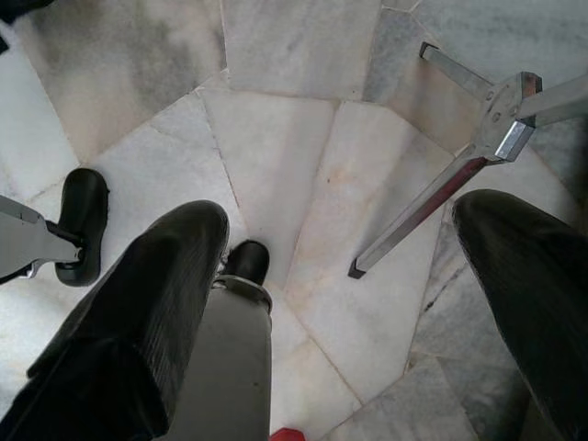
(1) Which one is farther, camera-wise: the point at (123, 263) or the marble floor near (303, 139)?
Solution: the marble floor near (303, 139)
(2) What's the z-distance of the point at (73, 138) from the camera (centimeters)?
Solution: ~61.6 centimeters
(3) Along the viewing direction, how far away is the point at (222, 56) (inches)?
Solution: ~24.4 inches
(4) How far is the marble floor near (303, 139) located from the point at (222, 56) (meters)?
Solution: ~0.194 meters
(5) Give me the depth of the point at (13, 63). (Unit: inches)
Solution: ~23.6 inches
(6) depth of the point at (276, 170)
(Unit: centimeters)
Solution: ~64.4 centimeters
